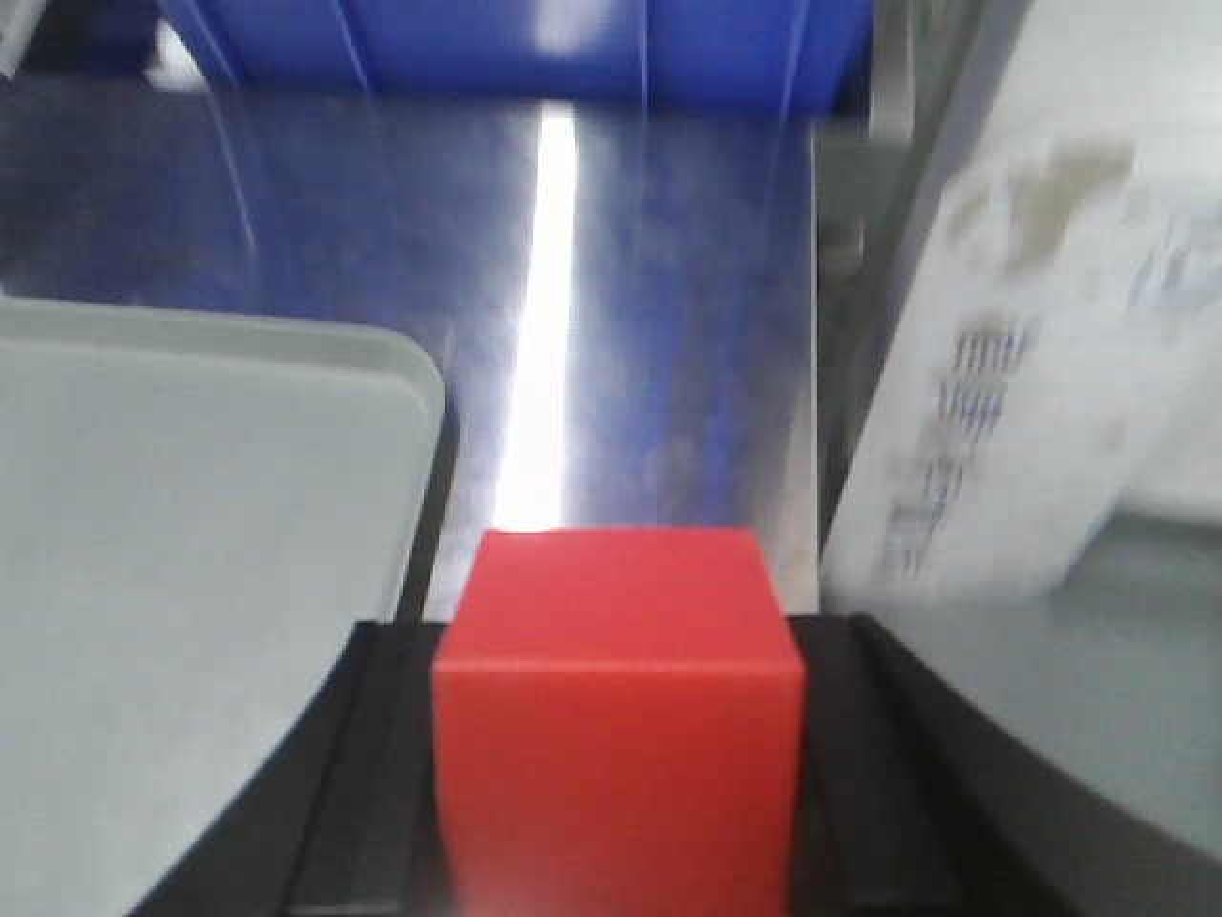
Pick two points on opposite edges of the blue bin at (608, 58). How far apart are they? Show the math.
Actual size ≈ 31.0 cm
Endpoints: (197, 58), (860, 58)
Apparent size = 860 - 197 = 663 px
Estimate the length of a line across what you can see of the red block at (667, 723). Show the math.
Actual size ≈ 3.0 cm
Endpoints: (436, 723), (799, 723)
Apparent size = 799 - 436 = 363 px
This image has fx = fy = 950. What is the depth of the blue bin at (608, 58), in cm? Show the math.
Distance from the camera = focal length * actual size / apparent size = 950 * 31.0 / 663 = 44.4 cm
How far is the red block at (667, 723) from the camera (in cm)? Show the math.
Distance from the camera = focal length * actual size / apparent size = 950 * 3.0 / 363 = 7.9 cm
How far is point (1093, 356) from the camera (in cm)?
85.2
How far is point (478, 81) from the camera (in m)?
0.449
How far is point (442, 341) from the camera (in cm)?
37.3
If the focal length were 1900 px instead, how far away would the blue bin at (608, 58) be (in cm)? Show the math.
Distance from the camera = focal length * actual size / apparent size = 1900 * 31.0 / 663 = 88.8 cm
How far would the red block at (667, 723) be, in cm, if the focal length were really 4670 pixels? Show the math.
Distance from the camera = focal length * actual size / apparent size = 4670 * 3.0 / 363 = 38.6 cm
